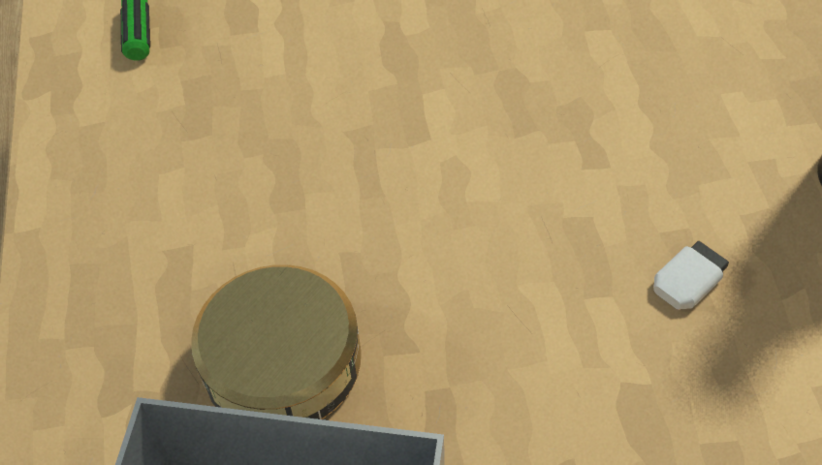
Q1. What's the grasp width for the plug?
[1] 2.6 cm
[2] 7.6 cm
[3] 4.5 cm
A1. 1

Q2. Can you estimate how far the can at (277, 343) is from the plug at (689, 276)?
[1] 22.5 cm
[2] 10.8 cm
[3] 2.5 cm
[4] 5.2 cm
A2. 1

